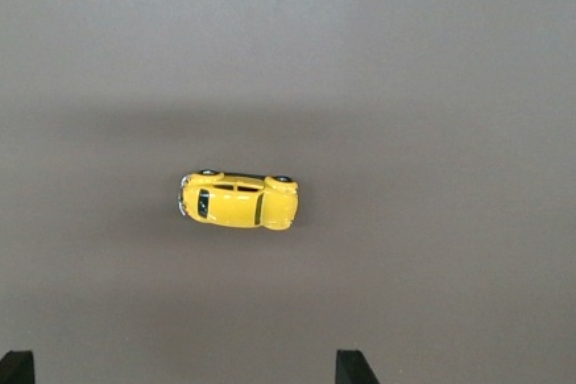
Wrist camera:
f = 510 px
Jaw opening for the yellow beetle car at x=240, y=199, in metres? 0.048 m
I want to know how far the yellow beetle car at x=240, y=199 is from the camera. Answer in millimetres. 449 mm
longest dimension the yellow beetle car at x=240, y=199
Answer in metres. 0.109 m
